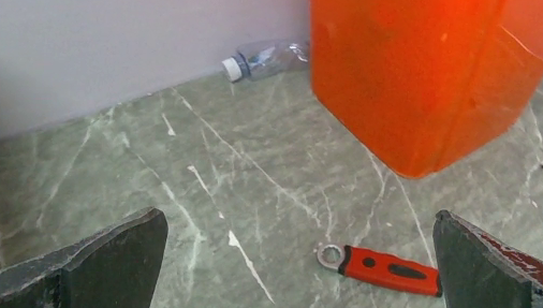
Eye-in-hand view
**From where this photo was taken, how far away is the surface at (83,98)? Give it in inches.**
25.9 in

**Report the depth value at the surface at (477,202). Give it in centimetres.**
54.6 cm

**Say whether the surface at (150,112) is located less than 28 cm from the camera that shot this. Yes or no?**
No

